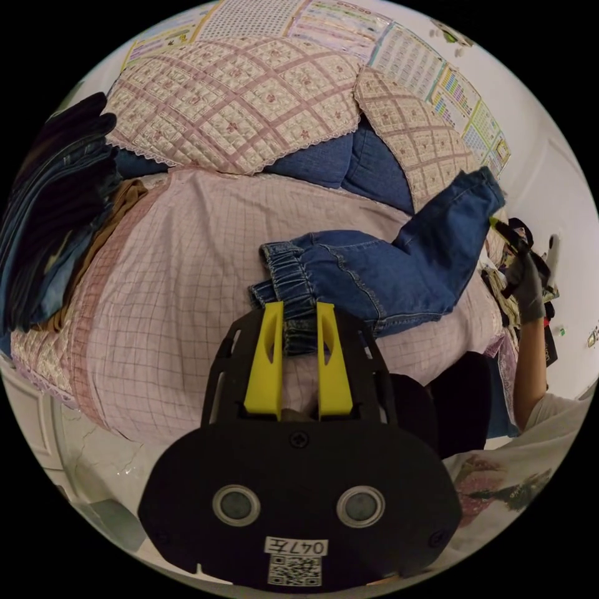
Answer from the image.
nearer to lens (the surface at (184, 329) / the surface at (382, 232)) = The surface at (184, 329).
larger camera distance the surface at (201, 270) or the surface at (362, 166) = The surface at (362, 166).
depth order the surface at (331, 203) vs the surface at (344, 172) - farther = The surface at (344, 172).
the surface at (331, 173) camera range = 33.3 inches.
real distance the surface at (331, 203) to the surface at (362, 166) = 18.2 inches.
